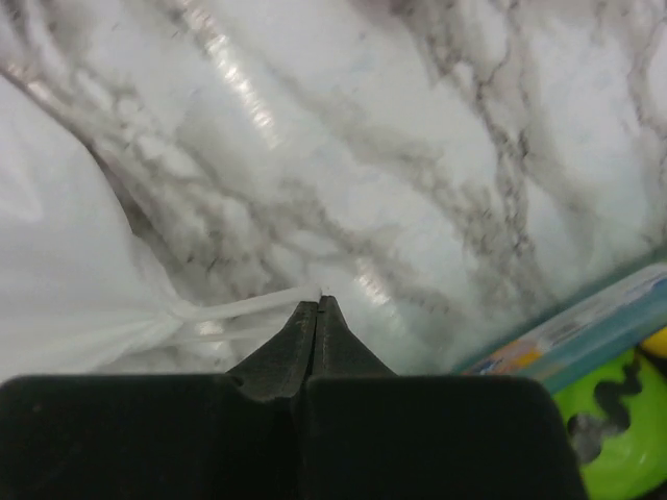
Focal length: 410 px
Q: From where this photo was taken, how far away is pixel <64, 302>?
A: Approximately 213 millimetres.
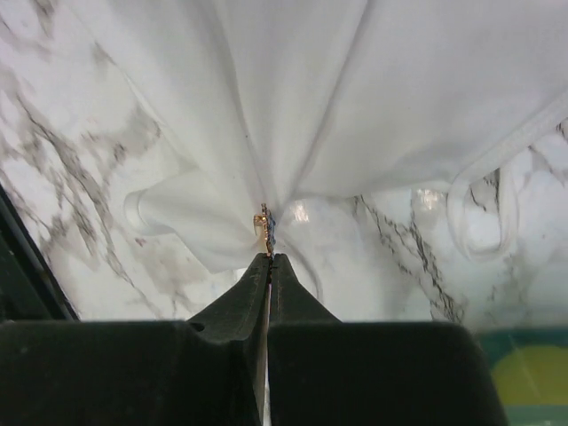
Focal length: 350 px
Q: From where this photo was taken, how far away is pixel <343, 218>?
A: Approximately 212 millimetres.
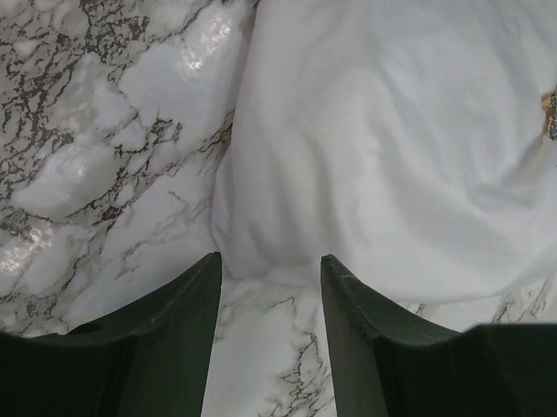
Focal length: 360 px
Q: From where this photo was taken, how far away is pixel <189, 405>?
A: Approximately 98 millimetres.
